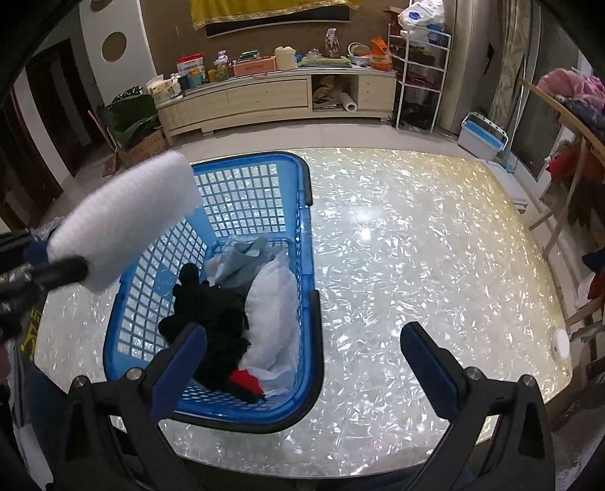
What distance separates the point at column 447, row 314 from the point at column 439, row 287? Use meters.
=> 0.040m.
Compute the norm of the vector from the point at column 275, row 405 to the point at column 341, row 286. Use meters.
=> 0.195m.
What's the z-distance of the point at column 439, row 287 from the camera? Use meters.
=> 0.286m.
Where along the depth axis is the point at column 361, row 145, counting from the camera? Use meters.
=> 1.258m.
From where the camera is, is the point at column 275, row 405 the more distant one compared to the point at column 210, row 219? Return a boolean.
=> False
